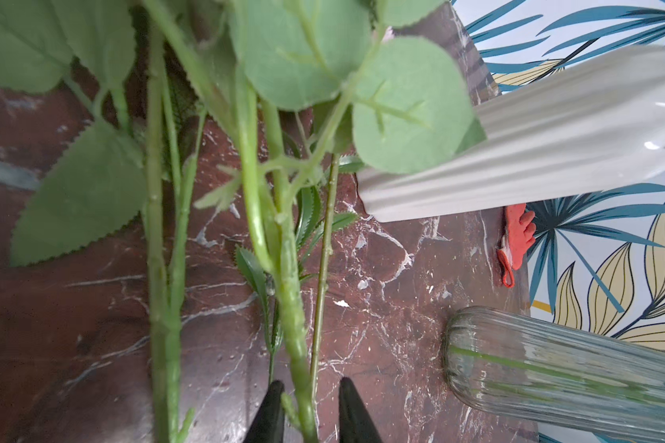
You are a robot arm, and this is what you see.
Would you need to slide right to line up with the leaf located at (87, 201)? Answer yes or no.
No
How far across, left or right, is the stem located at (156, 265) from the jaws?
Left 6.2 centimetres
How much distance separates the camera from the leaf located at (87, 201)?
9.9 centimetres
Along the approach direction, how far is the white vase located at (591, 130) past the fingertips?
6.2 centimetres
Move the end effector until it points at the white vase — how far in each direction, sideways and vertical?
Right 12.3 centimetres, then up 7.5 centimetres
